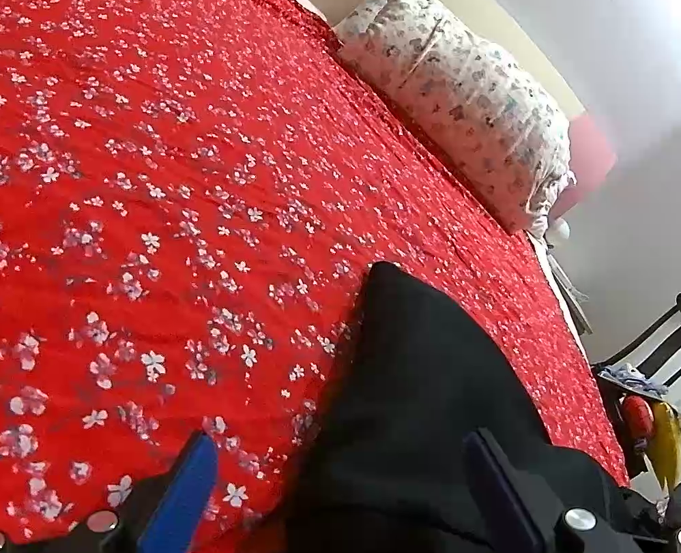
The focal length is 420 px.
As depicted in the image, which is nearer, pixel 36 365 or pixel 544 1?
pixel 36 365

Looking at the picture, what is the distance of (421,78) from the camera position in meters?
0.976

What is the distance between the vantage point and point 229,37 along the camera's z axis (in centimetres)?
51.2

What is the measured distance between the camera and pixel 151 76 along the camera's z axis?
29.6cm

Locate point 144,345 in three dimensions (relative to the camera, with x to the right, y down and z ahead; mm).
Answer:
(-78, 25, 151)

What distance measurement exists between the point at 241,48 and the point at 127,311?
494 millimetres

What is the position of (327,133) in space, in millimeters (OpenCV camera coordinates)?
(-17, -188, 530)

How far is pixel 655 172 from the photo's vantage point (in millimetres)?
1673

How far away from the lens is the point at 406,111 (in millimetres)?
1019

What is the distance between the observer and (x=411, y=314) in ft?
0.851

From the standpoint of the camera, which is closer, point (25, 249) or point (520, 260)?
point (25, 249)

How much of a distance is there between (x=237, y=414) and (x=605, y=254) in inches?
90.60

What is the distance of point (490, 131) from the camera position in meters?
1.012

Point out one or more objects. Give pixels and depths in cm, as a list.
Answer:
- red flowered bedspread (71, 193): 16.6 cm
- flowered pillow (466, 91): 98.0 cm
- black pants (412, 432): 17.7 cm
- dark chair (662, 353): 161.4 cm

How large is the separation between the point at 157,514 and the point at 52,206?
0.148m

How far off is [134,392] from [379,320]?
15.5 cm

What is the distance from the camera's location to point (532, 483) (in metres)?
0.084

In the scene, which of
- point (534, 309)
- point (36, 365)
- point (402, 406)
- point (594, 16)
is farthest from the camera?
point (594, 16)
